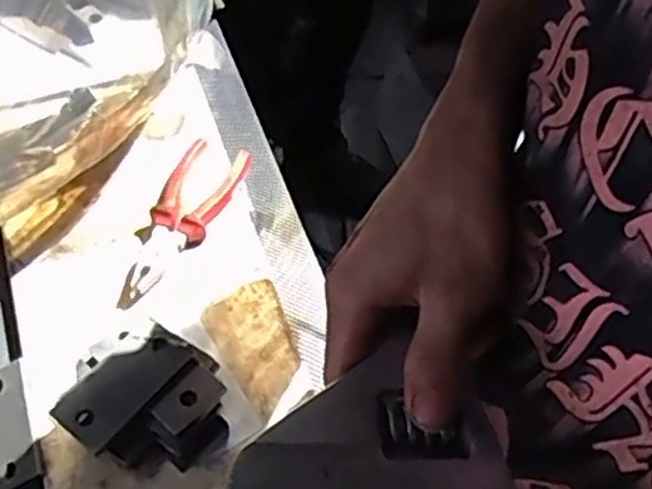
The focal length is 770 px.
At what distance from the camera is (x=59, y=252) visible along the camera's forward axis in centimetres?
68.5

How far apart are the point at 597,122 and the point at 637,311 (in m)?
0.075

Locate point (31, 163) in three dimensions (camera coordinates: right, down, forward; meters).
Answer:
(-0.216, -0.060, 0.583)

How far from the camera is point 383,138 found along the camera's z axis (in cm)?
190.8

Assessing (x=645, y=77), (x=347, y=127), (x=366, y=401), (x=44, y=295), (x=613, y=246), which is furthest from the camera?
(x=347, y=127)

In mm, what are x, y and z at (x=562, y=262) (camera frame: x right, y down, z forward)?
(99, 8, 315)

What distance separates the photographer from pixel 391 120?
76.31 inches

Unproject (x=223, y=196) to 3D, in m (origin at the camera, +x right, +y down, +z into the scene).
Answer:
(-0.092, -0.044, 0.710)

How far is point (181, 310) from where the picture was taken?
2.150 ft

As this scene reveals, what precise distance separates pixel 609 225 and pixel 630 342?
0.050 metres

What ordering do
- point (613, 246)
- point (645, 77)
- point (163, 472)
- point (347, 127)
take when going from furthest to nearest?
1. point (347, 127)
2. point (163, 472)
3. point (613, 246)
4. point (645, 77)

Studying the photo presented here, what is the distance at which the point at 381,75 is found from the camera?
6.443 ft

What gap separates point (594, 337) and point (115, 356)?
1.225 feet

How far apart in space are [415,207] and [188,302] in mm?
375

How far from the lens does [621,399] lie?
1.000ft

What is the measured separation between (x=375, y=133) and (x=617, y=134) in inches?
64.77

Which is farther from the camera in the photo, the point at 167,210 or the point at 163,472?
the point at 167,210

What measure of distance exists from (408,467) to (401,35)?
1.771 metres

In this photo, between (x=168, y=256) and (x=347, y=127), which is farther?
(x=347, y=127)

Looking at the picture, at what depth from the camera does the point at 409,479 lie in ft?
0.977

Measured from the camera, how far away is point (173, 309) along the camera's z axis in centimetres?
65.4

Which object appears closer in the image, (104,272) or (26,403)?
(26,403)

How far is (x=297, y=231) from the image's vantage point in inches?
29.76
